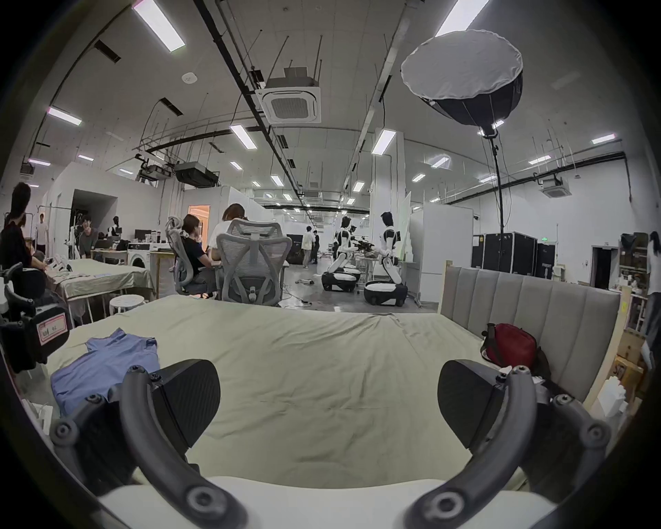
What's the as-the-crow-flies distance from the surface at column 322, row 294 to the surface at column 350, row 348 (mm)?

about 2840 mm

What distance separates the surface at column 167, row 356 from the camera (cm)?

about 48 cm

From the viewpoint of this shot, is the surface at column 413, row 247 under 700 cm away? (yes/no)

yes

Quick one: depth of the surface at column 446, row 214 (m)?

about 2.89 m

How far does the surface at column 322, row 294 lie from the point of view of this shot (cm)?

about 358 cm

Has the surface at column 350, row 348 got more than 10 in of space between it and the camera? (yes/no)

yes

